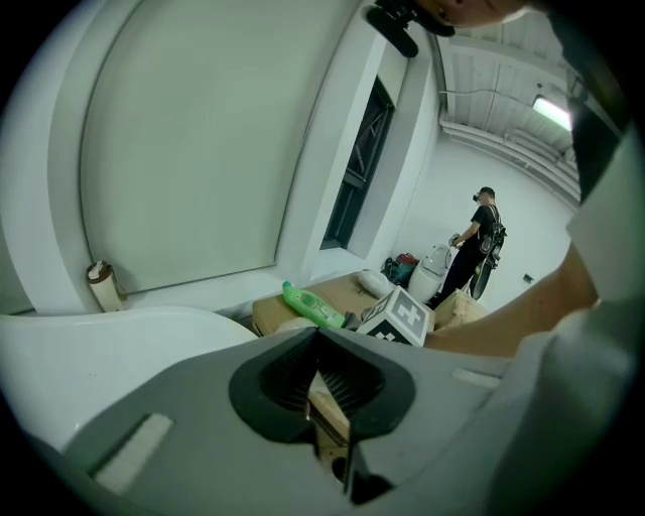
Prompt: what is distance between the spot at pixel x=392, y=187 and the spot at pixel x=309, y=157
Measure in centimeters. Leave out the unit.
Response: 90.6

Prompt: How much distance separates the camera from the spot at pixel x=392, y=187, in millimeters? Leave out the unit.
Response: 1193

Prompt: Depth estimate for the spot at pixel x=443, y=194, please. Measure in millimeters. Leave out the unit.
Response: 2023

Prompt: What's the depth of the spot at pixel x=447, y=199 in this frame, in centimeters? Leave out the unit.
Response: 200.6

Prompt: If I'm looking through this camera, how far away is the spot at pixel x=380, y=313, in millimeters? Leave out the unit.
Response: 165

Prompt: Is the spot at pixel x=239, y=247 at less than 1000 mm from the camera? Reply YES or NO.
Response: YES

